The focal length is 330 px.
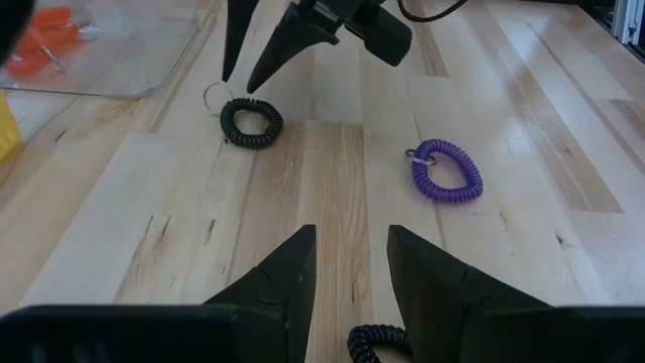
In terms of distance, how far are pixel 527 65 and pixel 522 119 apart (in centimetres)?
10.2

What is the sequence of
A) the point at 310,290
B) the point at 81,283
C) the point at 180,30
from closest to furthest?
the point at 310,290, the point at 81,283, the point at 180,30

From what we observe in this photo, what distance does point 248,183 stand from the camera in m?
0.21

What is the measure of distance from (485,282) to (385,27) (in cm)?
20.2

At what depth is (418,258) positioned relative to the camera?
0.262 feet

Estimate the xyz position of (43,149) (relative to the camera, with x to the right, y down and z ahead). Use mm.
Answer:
(-193, -24, 222)

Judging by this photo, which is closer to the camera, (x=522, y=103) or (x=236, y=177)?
(x=236, y=177)

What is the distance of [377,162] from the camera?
0.769 ft

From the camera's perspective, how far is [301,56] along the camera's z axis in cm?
32.1

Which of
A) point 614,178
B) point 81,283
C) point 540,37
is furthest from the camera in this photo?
point 540,37

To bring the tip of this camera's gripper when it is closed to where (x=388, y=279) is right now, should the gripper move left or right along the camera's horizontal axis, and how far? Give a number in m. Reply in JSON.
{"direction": "right", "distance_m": 0.025}

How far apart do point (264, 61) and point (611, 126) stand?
0.30 metres

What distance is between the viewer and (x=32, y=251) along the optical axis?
17.5 cm

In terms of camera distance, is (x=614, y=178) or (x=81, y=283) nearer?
(x=81, y=283)

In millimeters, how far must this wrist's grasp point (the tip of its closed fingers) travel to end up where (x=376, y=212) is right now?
100

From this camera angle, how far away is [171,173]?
0.22 meters

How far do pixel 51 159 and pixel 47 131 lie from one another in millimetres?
32

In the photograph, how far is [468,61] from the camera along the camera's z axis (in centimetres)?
33.7

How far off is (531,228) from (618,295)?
5.4 cm

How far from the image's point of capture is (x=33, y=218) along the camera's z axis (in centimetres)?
18.8

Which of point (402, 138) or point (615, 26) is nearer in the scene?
point (402, 138)

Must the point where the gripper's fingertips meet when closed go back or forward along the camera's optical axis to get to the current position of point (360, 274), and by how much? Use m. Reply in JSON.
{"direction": "forward", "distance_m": 0.070}

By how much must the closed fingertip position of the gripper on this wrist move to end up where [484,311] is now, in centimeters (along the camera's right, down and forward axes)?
(1.7, 0.3, -5.4)

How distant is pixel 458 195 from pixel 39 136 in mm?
293

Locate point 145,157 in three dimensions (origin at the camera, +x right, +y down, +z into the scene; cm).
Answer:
(-12.4, -1.9, 22.4)

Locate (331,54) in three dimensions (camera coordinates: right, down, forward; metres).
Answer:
(0.006, -0.130, 0.326)

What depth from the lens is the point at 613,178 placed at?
0.24 m
